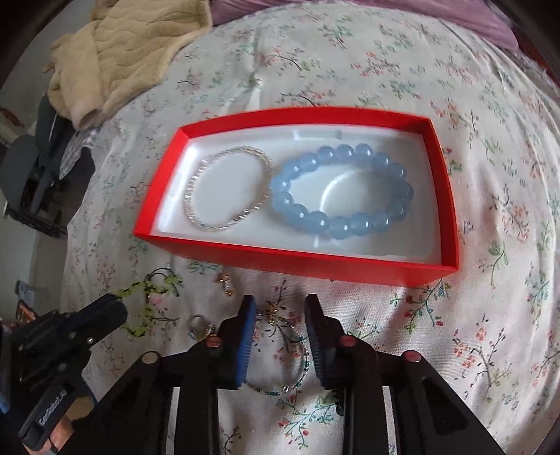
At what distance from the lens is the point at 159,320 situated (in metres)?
0.158

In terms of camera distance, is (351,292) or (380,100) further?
(380,100)

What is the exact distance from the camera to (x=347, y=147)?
111mm

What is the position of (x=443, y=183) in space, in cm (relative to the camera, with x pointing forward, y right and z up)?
(8.2, 8.1, 3.1)

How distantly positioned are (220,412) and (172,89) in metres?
0.434

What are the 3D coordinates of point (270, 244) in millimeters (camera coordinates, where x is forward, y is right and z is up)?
(116, -6, 1)

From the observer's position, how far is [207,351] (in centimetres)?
7.3

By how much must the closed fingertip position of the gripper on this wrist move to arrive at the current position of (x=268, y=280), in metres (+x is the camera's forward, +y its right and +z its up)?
(0.017, -0.009, 0.013)

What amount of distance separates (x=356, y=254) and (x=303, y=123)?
0.090m

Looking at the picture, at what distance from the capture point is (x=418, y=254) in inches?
3.53

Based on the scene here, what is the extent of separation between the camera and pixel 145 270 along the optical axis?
0.175 m

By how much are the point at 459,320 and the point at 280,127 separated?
0.175 metres

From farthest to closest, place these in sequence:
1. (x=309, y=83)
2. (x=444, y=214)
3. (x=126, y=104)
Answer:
(x=126, y=104), (x=309, y=83), (x=444, y=214)

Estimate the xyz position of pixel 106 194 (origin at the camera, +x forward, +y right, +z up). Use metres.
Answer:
(0.272, -0.297, 0.089)

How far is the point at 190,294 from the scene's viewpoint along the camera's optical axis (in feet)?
0.524

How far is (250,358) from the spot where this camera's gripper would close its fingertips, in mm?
49

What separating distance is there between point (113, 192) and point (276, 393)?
33.8cm

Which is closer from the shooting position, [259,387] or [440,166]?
[440,166]

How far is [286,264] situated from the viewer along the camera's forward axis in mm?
108

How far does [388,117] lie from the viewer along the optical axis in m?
0.101

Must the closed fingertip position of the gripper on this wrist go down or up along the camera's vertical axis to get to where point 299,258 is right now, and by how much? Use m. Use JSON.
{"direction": "up", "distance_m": 0.032}

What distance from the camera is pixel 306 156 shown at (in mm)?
117

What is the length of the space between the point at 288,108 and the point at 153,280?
0.577 ft

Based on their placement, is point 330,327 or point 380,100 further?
point 380,100

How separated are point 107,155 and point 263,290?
46.3cm

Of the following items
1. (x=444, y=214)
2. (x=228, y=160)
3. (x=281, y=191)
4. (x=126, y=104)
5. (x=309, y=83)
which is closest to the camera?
(x=444, y=214)

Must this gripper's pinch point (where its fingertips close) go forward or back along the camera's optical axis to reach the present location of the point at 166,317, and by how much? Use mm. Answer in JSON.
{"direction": "forward", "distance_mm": 28}
